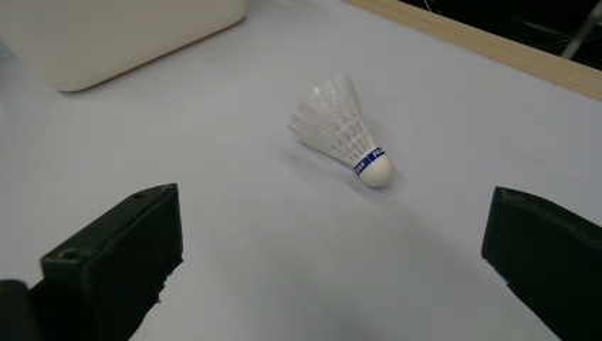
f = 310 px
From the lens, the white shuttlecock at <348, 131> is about 21.8 centimeters away.
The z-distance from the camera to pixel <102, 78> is 31.4 centimeters.
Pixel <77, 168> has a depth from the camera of 25.9 centimeters.
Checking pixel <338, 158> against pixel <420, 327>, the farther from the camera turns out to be pixel <338, 158>.
